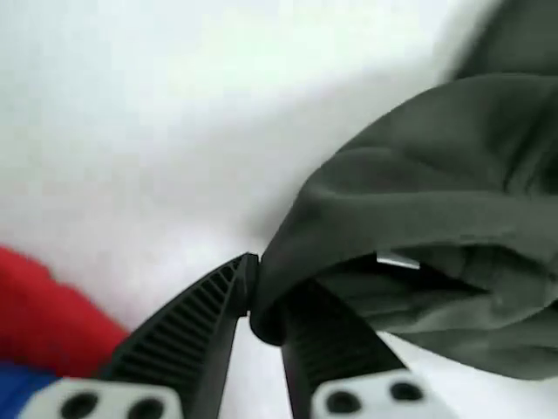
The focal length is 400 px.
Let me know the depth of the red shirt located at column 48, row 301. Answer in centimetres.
16.0
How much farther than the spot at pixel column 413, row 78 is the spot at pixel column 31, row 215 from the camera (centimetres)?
2.7
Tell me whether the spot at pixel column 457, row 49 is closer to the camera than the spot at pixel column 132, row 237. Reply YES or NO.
YES.
